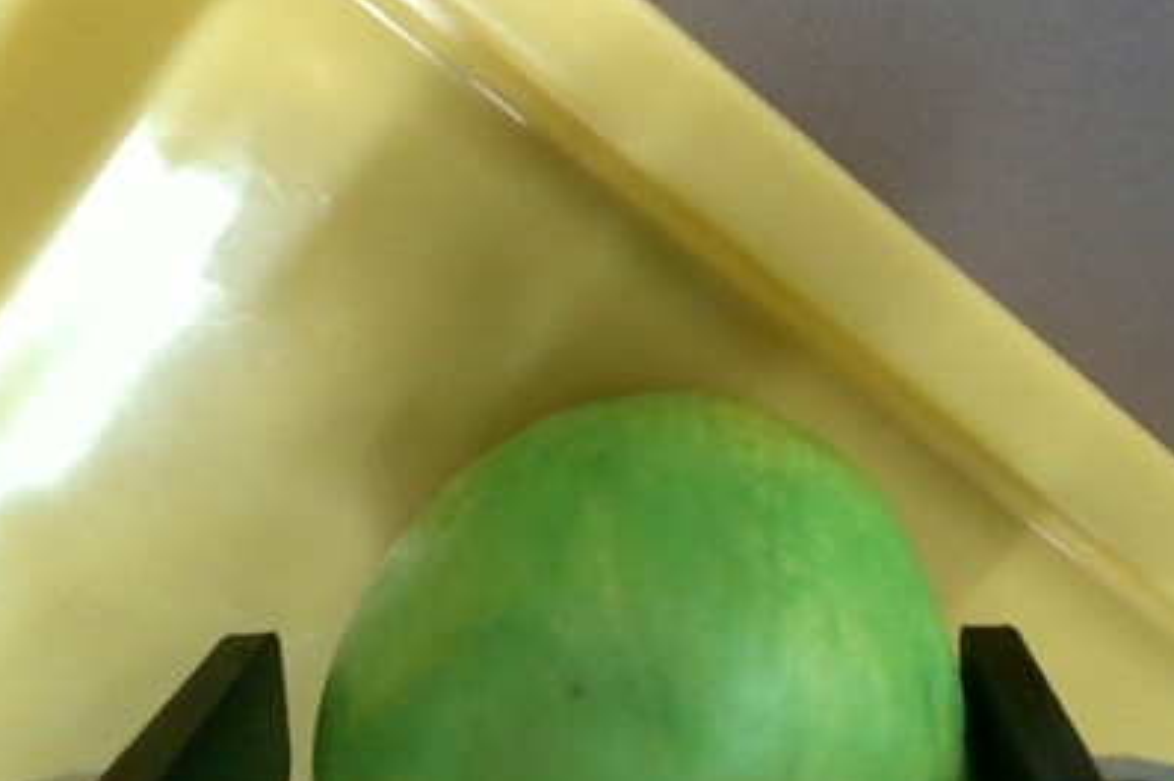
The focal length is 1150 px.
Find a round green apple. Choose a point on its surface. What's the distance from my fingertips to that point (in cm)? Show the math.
Where the fingertips would meet: pixel (623, 652), depth ≈ 16.4 cm
Round green apple: pixel (643, 696), depth ≈ 11.0 cm
Forward = object depth - fingertip depth = 11.0 - 16.4 = -5.4 cm
Right of the fingertips ≈ 0.5 cm
Down from the fingertips ≈ -1.5 cm
Distance = √(forward² + right² + down²) = √((-5.4)² + 0.5² + (-1.5)²) = 5.6 cm
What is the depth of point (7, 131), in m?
0.123
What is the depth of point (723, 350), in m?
0.155
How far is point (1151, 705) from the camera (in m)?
0.184
